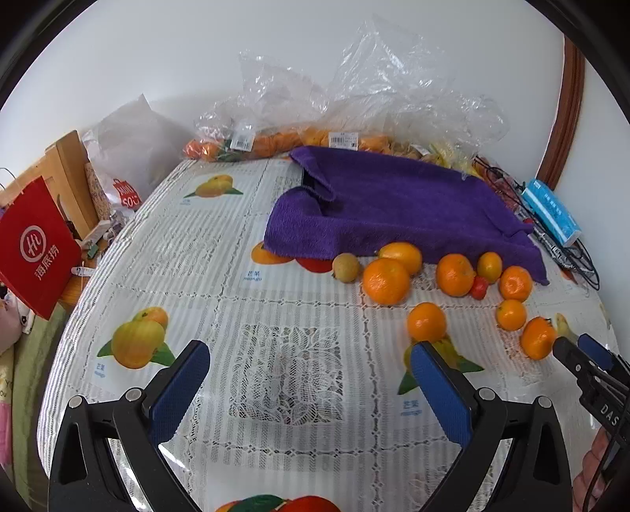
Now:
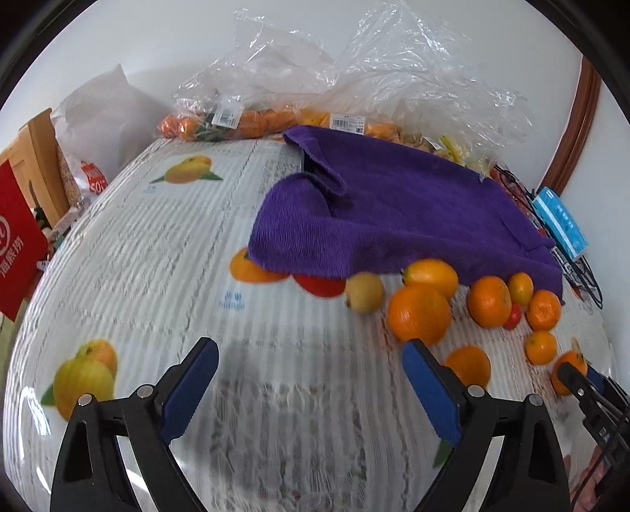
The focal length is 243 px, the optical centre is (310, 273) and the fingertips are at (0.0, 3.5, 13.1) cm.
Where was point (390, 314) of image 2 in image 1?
[364, 281]
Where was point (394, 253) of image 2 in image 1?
[369, 240]
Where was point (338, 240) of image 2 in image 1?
[325, 231]
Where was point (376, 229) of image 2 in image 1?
[354, 222]
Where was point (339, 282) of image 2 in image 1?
[328, 262]
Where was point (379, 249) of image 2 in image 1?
[356, 236]
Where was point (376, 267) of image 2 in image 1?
[356, 250]
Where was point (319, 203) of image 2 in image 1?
[313, 207]
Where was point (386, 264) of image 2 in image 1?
[364, 248]
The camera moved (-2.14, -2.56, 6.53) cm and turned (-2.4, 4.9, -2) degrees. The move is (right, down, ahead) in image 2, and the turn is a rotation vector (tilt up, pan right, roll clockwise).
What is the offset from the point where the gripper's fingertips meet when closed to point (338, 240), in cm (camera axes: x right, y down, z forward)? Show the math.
Match in image 1: (325, 231)
Lens distortion: small
With the camera's turn undone = (325, 231) rotated by (2.4, -4.9, 2) degrees = (306, 221)
Parallax in x = 306 - 338 = -32 px
Pixels from centre = 306 - 310 = -4 px
Depth = (focal length * move right - pixels from centre * move ahead) / parallax = (243 * (-2.14) - (-4) * 6.53) / (-32) = (-520.02 - (-26.12)) / (-32) = -493.9 / (-32) = 15.4 cm
Right of the camera = (x - centre x) * depth / focal length = (338 - 310) * 15.4 / 243 = 1.8 cm
Down from the camera = (y - centre y) * depth / focal length = (240 - 273) * 15.4 / 243 = -2.1 cm
From the fingertips = (right, down, depth) - fingertips = (1.8, -2.1, 15.4) - (0.0, 3.5, 13.1) = (1.8, -5.6, 2.3) cm
Between the fingers? no
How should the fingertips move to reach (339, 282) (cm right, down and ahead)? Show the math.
Match in image 1: (328, 262)
Lens distortion: small
With the camera's turn undone = (328, 262) rotated by (2.4, -4.9, 2) degrees = (308, 252)
Parallax in x = 308 - 339 = -31 px
Pixels from centre = 308 - 310 = -2 px
Depth = (focal length * move right - pixels from centre * move ahead) / parallax = (243 * (-2.14) - (-2) * 6.53) / (-31) = (-520.02 - (-13.06)) / (-31) = -506.96 / (-31) = 16.4 cm
Right of the camera = (x - centre x) * depth / focal length = (339 - 310) * 16.4 / 243 = 2.0 cm
Down from the camera = (y - centre y) * depth / focal length = (282 - 273) * 16.4 / 243 = 0.6 cm
From the fingertips = (right, down, depth) - fingertips = (2.0, 0.6, 16.4) - (0.0, 3.5, 13.1) = (2.0, -2.9, 3.3) cm
Between the fingers? no
